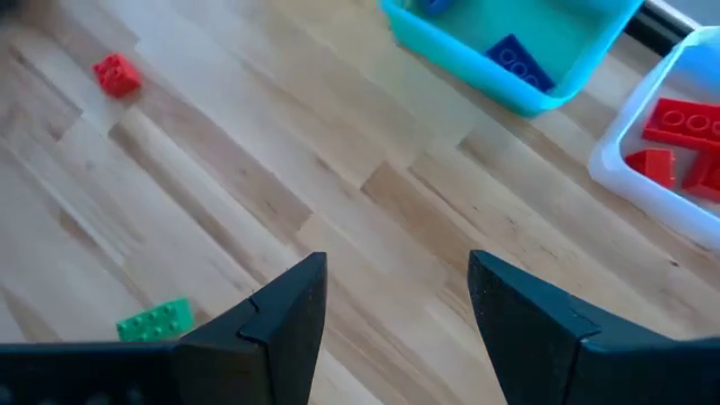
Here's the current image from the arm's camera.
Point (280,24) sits 38.8 cm from the camera.
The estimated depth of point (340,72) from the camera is 37.4 cm.
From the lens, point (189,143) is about 38.2 cm away.
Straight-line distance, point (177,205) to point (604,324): 39.4 cm.
